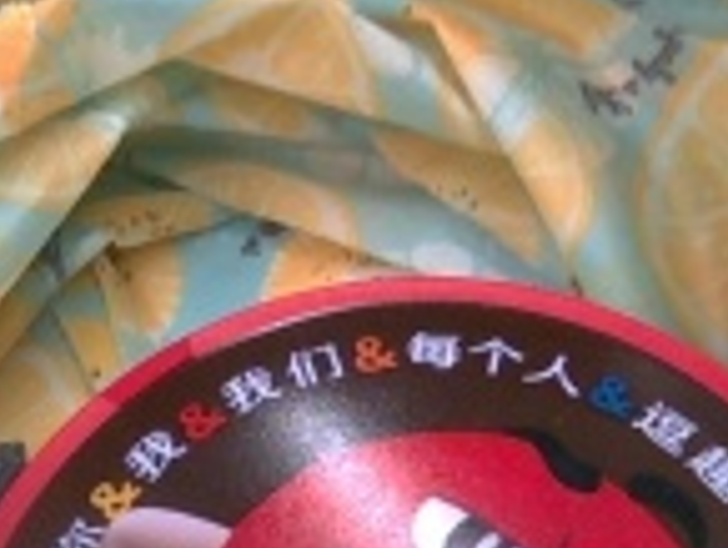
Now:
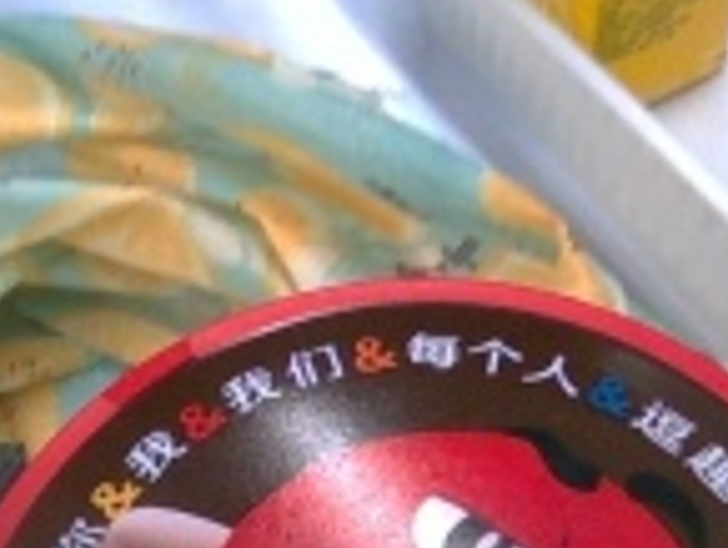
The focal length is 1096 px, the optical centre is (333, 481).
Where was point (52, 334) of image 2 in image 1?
[174, 188]
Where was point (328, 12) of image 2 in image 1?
out of view
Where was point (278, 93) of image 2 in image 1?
out of view
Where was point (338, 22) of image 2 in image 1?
out of view
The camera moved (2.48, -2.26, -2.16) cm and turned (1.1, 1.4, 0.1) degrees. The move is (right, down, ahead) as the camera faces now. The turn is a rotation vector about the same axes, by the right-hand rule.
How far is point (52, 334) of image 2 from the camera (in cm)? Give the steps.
Same point in image 1: (174, 188)
Lens distortion: small
Without the rotation = (174, 188) rotated by (-1.1, -1.4, -0.1) degrees = (147, 210)
Shift in y = 210 - 334 = -124 px
Pixels from centre = 210 - 481 = -271 px
Depth = (focal length × move down - pixels from centre × move ahead) / shift = (1096 × (-2.26) - (-271) × (-2.16)) / (-124) = (-2476.96 - 585.36) / (-124) = -3062.32 / (-124) = 24.7 cm
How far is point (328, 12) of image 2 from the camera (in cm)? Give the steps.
Same point in image 1: out of view, so can't triangulate
Estimated depth ≈ 29.3 cm
